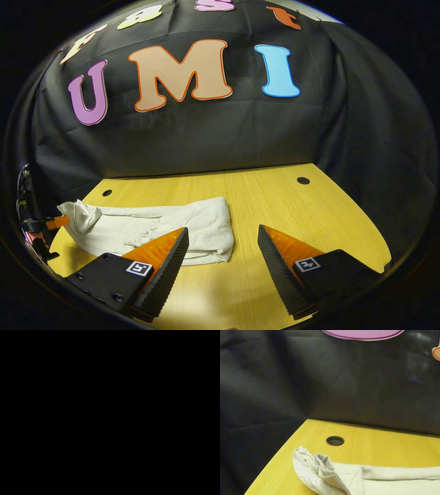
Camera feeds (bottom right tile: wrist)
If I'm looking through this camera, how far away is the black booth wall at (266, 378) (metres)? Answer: 0.451 m.
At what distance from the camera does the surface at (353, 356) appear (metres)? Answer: 0.400 m.
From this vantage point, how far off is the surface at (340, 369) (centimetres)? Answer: 42.7 cm.
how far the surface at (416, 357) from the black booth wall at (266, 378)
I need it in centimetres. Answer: 49.5 cm.
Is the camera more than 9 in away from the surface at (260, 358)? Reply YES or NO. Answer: YES.
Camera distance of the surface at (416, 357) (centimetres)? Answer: 34.7 cm.
